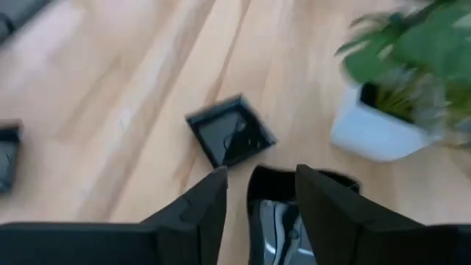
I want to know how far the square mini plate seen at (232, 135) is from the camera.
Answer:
221 mm
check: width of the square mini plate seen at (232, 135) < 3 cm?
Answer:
No
